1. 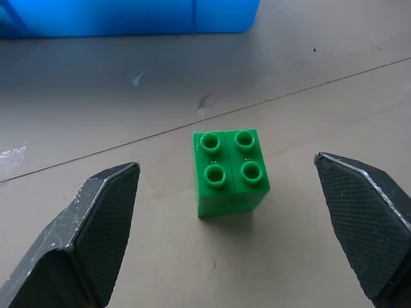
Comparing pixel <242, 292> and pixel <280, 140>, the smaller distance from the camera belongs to pixel <242, 292>.
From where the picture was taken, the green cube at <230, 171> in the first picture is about 115mm away.
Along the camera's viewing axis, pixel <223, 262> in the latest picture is 128mm out.
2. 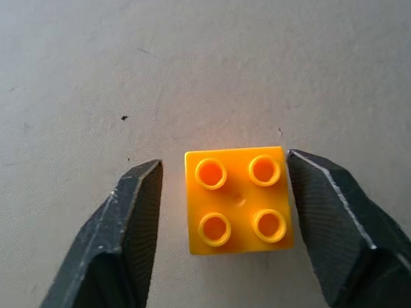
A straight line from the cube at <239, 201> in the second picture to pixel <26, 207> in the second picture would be 101mm long.
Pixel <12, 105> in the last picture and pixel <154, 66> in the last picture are 78mm apart.
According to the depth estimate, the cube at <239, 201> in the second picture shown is 91mm from the camera.
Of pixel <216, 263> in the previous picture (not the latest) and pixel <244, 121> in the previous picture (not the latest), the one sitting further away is pixel <244, 121> in the previous picture (not the latest).
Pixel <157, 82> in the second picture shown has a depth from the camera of 131mm.
